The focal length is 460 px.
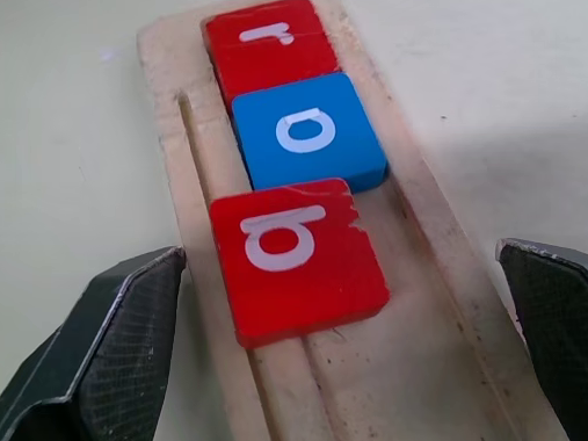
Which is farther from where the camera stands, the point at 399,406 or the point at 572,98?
the point at 572,98

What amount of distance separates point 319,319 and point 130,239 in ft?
0.181

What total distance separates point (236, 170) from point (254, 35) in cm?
4.3

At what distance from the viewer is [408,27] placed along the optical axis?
147 millimetres

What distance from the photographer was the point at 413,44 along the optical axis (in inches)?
5.65

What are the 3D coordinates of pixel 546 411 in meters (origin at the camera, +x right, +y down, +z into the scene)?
(0.049, 0.037, 0.085)

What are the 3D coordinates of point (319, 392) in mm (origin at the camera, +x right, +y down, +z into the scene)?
(5, 34, 89)

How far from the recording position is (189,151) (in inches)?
4.72

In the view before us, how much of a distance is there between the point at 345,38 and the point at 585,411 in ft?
0.368

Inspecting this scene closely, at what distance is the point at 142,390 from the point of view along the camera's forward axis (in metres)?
0.072

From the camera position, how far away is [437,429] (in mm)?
86

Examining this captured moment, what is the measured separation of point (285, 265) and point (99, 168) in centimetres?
6.5

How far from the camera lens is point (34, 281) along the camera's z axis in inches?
4.30

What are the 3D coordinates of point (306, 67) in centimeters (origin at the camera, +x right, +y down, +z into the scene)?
(0.4, -4.1, 12.5)

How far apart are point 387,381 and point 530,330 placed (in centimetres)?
2.9

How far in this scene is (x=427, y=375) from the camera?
0.300 ft

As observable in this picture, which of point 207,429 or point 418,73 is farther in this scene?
point 418,73

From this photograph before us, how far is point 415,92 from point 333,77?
0.028m

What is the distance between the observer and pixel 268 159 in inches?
4.35

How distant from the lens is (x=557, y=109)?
13.0 centimetres
